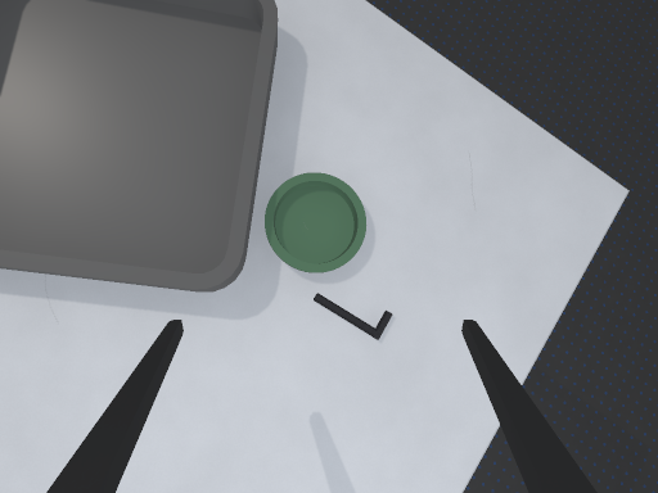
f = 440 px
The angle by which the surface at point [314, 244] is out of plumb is 90 degrees.
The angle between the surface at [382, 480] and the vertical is 90 degrees.
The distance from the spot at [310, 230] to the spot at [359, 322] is 57 mm.
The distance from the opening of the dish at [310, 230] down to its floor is 7 mm.
